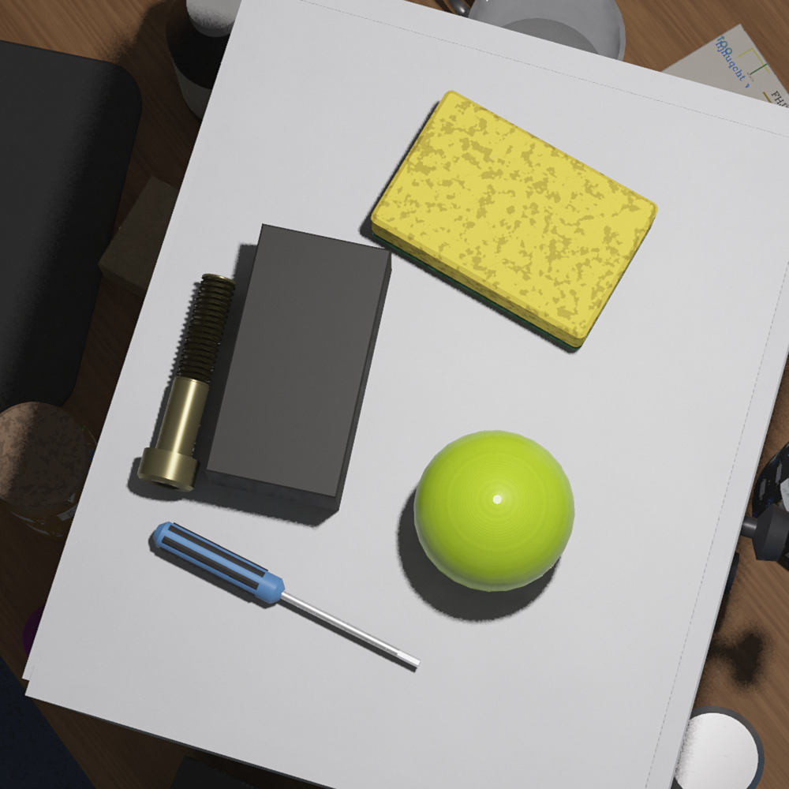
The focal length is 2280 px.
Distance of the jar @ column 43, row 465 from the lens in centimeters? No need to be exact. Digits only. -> 119
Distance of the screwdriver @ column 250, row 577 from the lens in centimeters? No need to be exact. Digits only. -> 96
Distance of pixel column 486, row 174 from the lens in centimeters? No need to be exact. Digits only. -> 97
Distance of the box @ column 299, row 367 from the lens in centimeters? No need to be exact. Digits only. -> 95
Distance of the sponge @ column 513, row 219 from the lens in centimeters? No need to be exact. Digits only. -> 97
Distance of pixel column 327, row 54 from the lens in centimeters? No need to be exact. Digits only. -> 101
